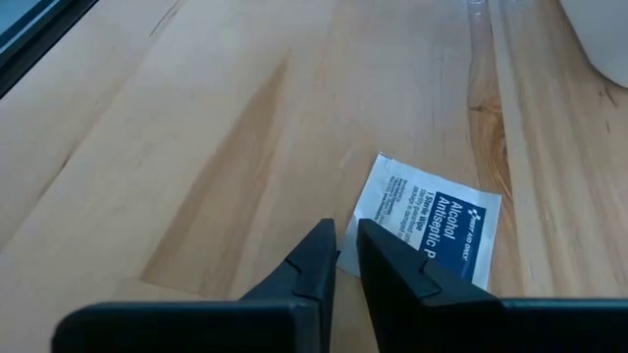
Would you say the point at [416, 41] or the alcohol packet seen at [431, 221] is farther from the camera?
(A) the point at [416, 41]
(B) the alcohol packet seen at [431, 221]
A
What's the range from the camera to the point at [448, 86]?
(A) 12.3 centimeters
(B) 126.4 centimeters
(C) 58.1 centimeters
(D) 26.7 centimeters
A
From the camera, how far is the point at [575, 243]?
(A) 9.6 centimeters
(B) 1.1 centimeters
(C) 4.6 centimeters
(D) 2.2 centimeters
A
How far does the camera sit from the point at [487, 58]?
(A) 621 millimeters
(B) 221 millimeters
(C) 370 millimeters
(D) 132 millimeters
D
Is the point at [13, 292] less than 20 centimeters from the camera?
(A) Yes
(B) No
A
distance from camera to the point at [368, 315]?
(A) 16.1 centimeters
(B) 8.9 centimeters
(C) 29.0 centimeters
B
